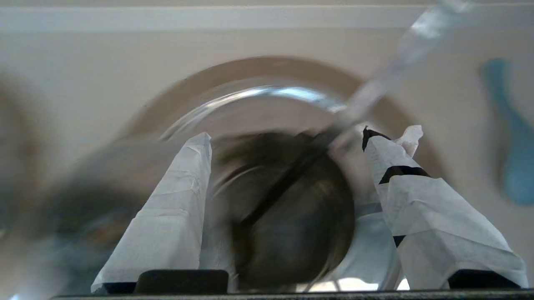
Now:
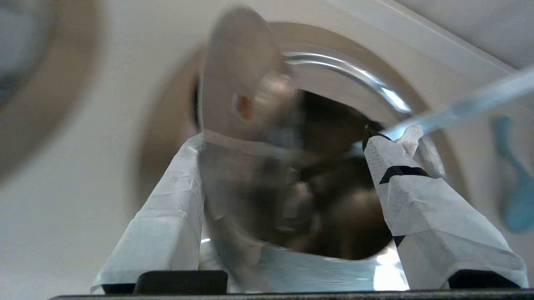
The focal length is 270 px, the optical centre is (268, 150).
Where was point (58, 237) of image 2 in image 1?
out of view
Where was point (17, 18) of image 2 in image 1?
[1, 162]
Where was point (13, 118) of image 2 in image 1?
[10, 236]
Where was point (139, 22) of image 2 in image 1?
[80, 127]
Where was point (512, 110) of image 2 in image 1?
[517, 41]
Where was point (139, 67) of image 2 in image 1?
[86, 164]
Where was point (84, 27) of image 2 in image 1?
[43, 148]
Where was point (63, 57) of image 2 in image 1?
[34, 178]
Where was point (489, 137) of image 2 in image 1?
[478, 91]
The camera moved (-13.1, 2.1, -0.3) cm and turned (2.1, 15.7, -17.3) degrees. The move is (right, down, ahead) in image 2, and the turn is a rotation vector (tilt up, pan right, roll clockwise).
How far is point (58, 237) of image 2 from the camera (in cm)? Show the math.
In image 1: out of view, so can't triangulate
Estimated depth ≈ 14.4 cm
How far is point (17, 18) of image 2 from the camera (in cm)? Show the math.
In image 1: (1, 162)
Lens distortion: small
Without the rotation = (1, 162) rotated by (-2.1, -15.7, 17.3) degrees = (-191, 51)
Parallax in x = -191 - 17 = -208 px
Pixels from centre = -191 - 268 = -459 px
Depth = (focal length × move right - pixels from centre × move ahead) / parallax = (270 × (-13.1) - (-459) × (-0.3)) / (-208) = (-3537 - 137.7) / (-208) = -3674.7 / (-208) = 17.7 cm
